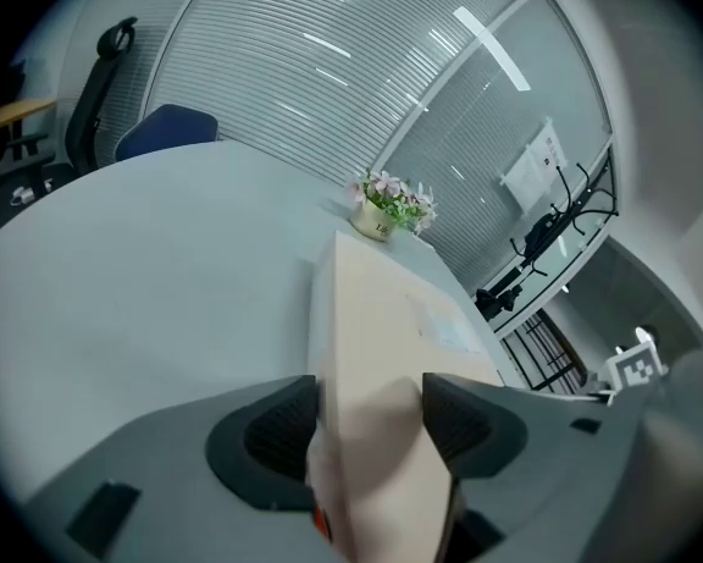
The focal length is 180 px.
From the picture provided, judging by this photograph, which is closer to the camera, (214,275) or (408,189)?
(214,275)

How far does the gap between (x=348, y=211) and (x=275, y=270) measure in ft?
1.261

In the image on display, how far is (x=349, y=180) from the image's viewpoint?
693mm

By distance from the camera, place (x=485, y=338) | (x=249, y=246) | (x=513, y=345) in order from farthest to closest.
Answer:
(x=513, y=345), (x=485, y=338), (x=249, y=246)

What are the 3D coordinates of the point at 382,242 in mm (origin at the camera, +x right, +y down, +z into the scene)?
(86, -109, 497)

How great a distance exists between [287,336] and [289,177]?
0.514 m

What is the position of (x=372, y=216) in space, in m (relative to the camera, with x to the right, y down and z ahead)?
(0.051, -0.158, 0.431)

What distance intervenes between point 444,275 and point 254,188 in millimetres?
627

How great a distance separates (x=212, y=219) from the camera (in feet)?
0.707

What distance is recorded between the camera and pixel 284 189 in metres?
0.415

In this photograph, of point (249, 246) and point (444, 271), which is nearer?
point (249, 246)

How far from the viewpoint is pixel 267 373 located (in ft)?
0.425

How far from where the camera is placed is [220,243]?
195 millimetres

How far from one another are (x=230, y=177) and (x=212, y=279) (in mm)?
293

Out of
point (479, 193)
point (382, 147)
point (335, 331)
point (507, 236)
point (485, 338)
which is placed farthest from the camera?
point (507, 236)

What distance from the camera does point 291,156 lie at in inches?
24.40

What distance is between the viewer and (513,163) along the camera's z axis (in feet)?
1.959

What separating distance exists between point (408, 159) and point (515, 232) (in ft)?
2.643

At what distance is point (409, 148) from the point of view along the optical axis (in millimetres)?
614

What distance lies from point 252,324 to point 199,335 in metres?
0.045

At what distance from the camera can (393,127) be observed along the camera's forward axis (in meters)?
0.560

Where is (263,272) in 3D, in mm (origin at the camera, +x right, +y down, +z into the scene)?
(-102, -10, 202)

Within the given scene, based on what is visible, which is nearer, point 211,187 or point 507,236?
point 211,187
